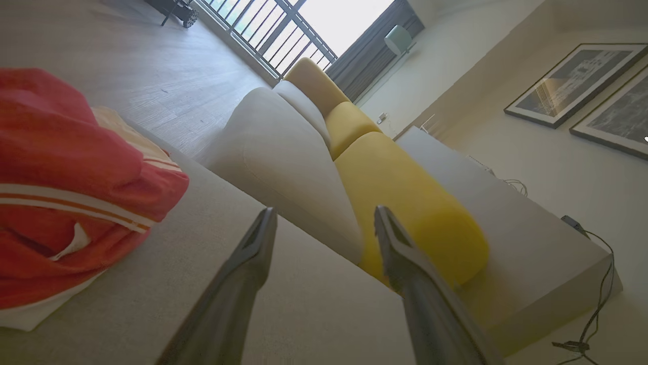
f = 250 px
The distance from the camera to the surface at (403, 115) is 6.5 feet.
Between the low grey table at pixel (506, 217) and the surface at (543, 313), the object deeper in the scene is the low grey table at pixel (506, 217).
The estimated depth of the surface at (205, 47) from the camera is 7.3 feet.
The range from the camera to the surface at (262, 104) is 3.6 feet.
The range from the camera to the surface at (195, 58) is 6.0 feet.
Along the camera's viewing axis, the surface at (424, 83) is 6.8 feet out.
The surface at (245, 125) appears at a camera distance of 2.7 feet.
